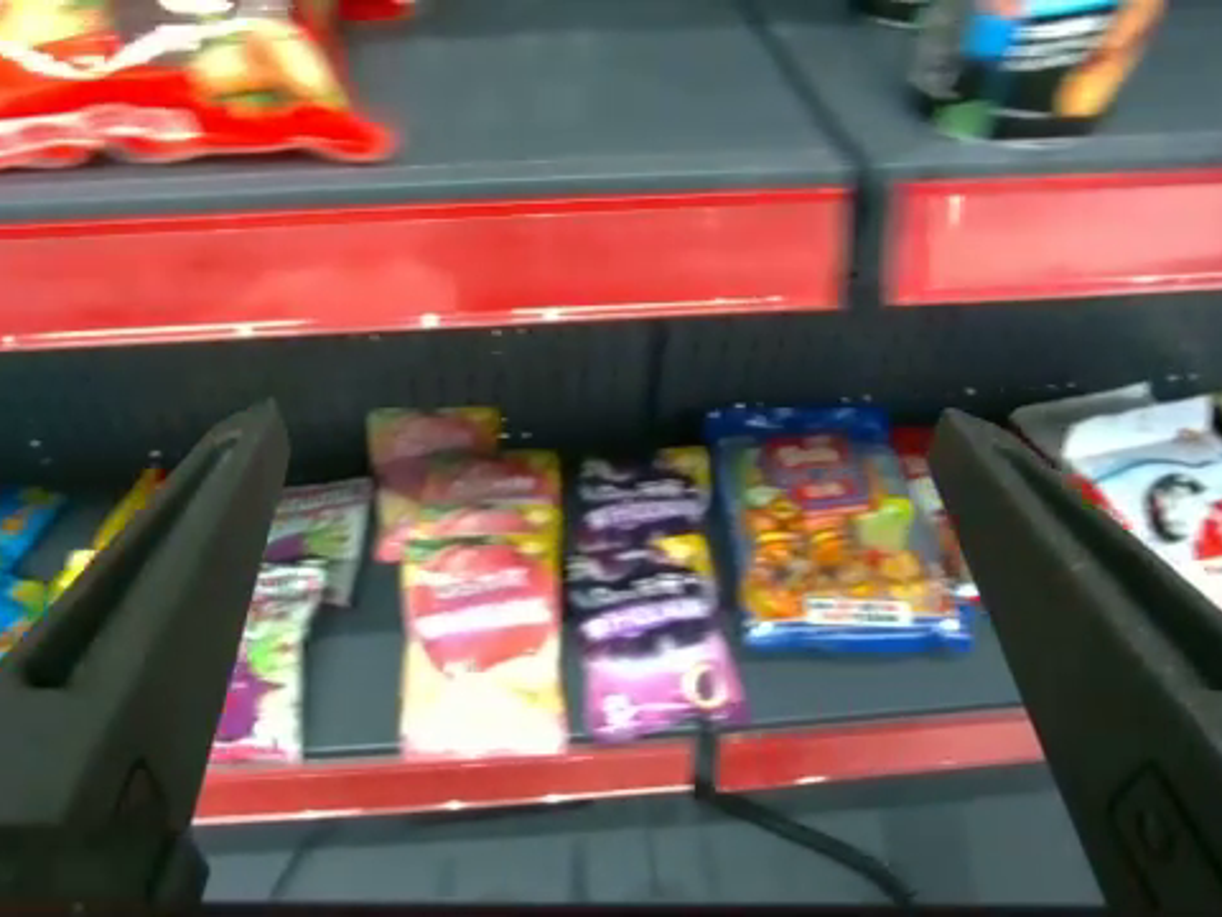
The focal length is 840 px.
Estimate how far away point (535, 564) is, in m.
0.631
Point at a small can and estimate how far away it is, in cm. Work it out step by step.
Position in the image: (1024, 62)
Opposite edges: (912, 71), (1129, 71)
Size in pixels = 1129 - 912 = 217 px
Actual size ≈ 7.3 cm
Depth = focal length × actual size / size in pixels = 840 × 7.3 / 217 = 28.3 cm
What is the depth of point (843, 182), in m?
0.275
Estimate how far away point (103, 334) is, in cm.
27.3
